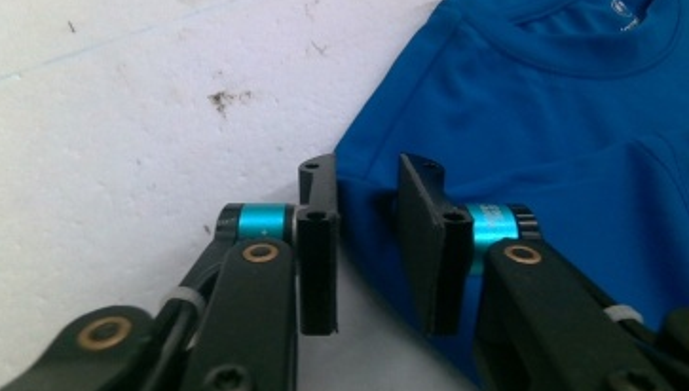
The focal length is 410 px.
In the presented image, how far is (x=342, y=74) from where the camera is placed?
0.467 feet

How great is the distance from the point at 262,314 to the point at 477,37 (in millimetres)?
133

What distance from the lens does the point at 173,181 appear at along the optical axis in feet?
0.371

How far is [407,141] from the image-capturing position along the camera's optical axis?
129 mm

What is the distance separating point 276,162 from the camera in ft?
0.399

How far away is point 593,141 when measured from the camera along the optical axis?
14.3 centimetres

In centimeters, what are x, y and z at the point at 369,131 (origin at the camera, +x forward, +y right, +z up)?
(12.9, 0.8, 2.0)

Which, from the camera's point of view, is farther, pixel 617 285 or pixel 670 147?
pixel 670 147

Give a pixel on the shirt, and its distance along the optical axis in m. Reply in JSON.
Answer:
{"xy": [547, 101], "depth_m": 0.148}

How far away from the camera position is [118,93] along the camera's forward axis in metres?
0.124

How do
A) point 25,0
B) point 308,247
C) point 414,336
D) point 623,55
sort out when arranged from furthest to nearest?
point 623,55
point 25,0
point 414,336
point 308,247

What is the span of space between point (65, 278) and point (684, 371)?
0.118 m

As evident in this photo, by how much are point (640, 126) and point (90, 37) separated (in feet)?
0.639

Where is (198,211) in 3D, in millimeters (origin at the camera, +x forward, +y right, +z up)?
(110, -40, -4)

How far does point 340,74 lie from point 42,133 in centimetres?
9.2

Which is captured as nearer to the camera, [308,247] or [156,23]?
[308,247]

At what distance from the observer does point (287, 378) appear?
48mm

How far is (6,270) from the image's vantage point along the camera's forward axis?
0.095 m
